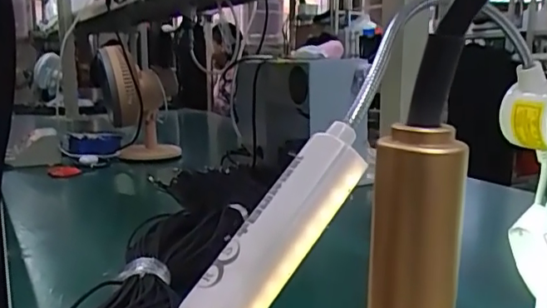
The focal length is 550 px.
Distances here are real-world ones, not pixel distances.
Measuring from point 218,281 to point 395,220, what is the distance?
2.60 inches

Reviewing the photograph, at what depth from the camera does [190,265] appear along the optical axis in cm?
66.2

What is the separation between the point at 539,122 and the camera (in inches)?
10.97

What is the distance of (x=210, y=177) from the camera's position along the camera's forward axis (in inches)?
53.95

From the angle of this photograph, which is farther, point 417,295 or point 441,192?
point 417,295

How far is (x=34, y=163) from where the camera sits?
5.252 feet

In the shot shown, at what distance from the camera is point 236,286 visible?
16.2 cm

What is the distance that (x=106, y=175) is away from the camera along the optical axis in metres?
1.650

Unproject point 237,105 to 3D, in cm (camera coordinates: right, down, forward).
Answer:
(-10.4, -14.0, 158.7)

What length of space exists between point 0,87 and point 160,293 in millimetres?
789

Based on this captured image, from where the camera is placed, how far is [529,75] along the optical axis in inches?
11.35

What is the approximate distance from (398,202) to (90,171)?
1.572m

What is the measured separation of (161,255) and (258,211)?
54.2 centimetres

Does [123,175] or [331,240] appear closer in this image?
[331,240]

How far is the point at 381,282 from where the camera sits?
0.135 meters

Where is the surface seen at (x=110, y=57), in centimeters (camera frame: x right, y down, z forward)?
(-46.3, -27.2, 156.4)

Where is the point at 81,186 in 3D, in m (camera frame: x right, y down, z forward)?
(-0.567, 0.095, 1.633)

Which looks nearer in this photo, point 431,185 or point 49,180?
point 431,185

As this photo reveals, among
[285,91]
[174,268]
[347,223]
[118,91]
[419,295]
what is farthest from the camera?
[118,91]

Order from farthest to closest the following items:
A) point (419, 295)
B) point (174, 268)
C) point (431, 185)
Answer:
point (174, 268)
point (419, 295)
point (431, 185)

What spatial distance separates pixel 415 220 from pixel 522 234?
223mm

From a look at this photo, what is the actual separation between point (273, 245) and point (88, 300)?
50.5 cm

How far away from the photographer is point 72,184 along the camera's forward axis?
1.635 meters
